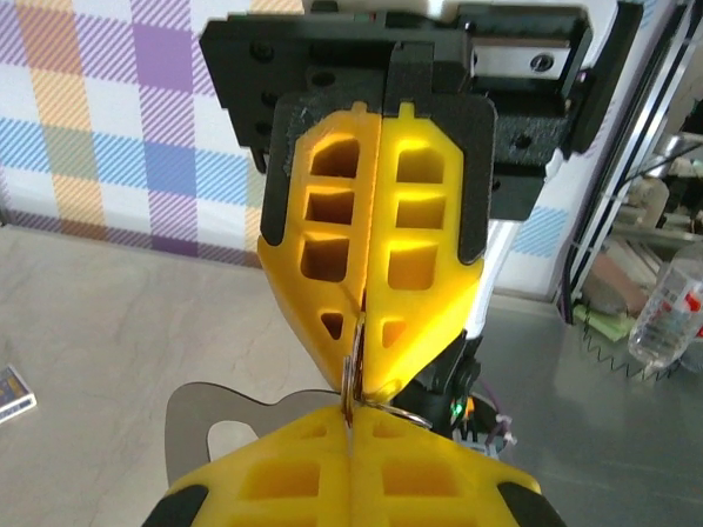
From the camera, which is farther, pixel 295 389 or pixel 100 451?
pixel 295 389

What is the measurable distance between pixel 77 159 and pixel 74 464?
1.801ft

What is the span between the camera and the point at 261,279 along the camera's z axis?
0.748m

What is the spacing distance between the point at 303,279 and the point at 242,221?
2.425 ft

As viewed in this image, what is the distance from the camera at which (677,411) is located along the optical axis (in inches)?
24.29

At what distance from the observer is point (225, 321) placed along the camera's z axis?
25.51 inches

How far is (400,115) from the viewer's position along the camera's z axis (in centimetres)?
10.6

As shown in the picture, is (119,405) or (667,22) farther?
(667,22)

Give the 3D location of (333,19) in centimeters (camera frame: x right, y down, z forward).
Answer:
(-0.5, -6.4, 12.1)

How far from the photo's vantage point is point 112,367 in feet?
1.798

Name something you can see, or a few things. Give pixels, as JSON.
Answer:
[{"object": "thin silvery keyring", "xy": [355, 371]}]

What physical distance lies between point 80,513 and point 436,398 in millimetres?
341

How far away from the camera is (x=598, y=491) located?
0.498 metres

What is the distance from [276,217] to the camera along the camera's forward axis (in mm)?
103

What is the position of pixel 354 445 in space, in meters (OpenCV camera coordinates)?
(0.000, 0.029, 0.075)

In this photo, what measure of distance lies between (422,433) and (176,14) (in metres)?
0.740

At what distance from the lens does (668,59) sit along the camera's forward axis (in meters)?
0.589

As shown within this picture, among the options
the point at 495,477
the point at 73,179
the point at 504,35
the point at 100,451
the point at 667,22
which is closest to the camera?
the point at 495,477
